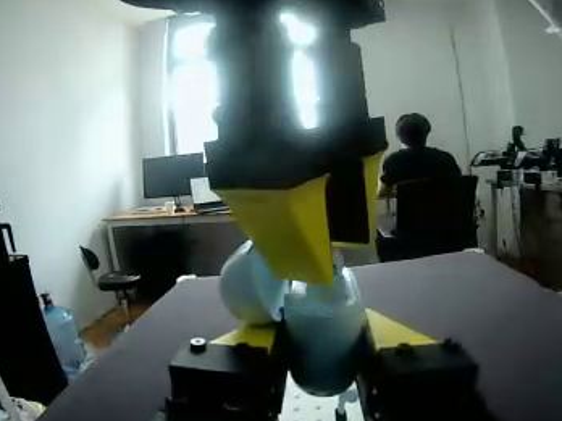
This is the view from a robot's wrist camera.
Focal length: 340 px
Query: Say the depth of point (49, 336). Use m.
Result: The depth is 1.295 m.
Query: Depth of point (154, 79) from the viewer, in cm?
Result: Looks like 289.8 cm.
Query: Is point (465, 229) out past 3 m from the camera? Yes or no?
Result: no
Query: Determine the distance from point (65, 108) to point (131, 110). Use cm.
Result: I get 86.8 cm.
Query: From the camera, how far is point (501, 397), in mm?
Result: It's about 233 mm away.
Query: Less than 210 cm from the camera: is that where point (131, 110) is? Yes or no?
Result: no
